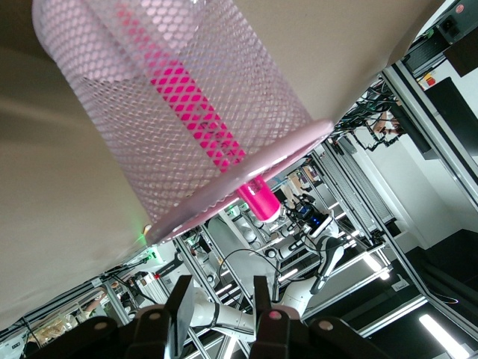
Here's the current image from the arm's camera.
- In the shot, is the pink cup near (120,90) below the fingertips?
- No.
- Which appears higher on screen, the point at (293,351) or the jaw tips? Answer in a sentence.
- In the picture, the jaw tips appear higher than the point at (293,351).
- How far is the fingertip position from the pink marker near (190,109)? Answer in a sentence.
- The straight-line distance between the gripper tips and the pink marker near (190,109) is 11.0 cm.
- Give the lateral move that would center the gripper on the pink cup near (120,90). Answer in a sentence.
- The left-right offset of the pink cup near (120,90) with respect to the end effector is 3.1 cm to the left.
